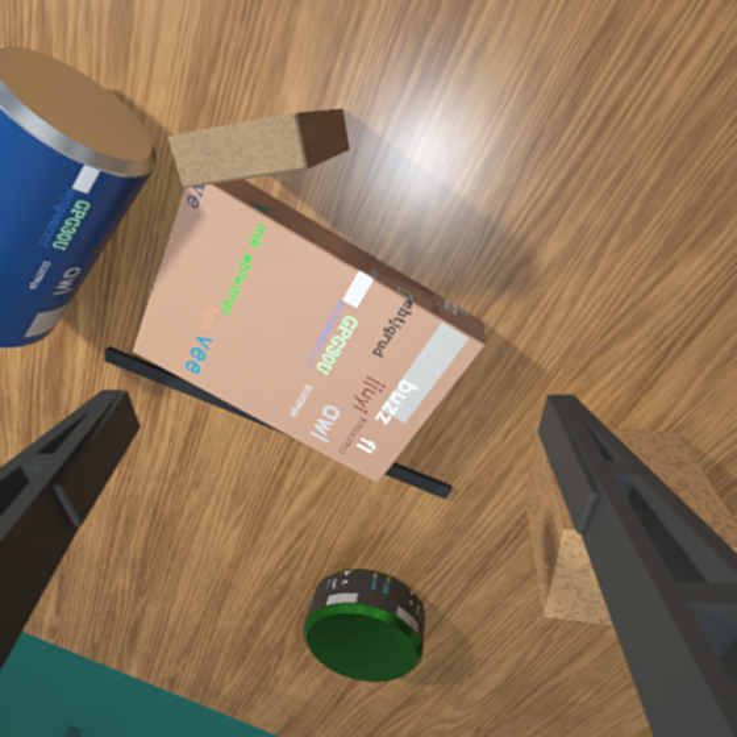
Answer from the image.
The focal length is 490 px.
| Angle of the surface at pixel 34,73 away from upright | 0 deg |
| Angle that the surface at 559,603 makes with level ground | 0 deg |
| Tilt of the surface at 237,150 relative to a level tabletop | 0 deg |
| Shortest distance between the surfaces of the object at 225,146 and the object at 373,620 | 10.5 inches |
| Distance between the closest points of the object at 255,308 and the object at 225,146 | 0.3 inches |
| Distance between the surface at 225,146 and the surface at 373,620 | 11.4 inches |
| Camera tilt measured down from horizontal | 60 deg |
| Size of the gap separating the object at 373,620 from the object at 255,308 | 4.1 inches |
